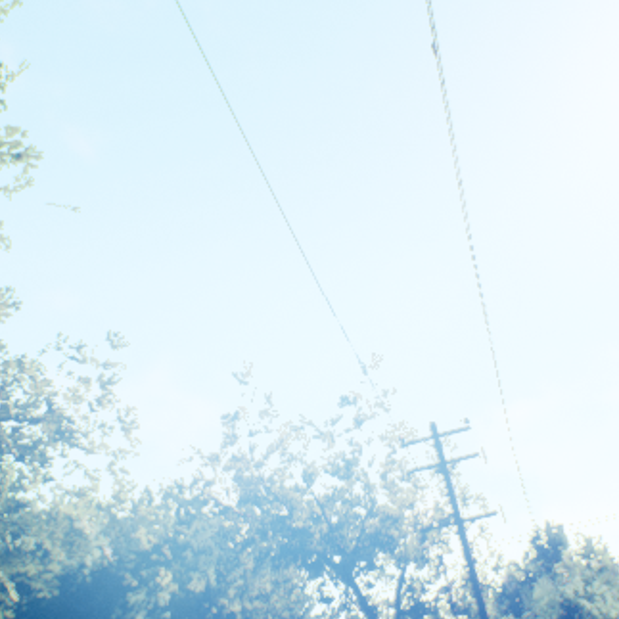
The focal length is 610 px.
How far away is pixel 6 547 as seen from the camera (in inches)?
2320

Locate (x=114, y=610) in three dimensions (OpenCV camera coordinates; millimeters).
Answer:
(-19249, 30237, 59243)

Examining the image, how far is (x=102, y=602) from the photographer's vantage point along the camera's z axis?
185 feet

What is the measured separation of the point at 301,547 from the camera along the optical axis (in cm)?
3901

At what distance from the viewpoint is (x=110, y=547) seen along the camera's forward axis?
66.3 meters

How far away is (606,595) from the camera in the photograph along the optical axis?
5938 centimetres

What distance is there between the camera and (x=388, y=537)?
44483mm

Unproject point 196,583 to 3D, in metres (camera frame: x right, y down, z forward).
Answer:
(-10.20, 25.36, 54.37)

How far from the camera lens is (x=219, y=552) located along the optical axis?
205ft

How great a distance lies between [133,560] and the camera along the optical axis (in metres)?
61.6

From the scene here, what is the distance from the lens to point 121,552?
2740 inches
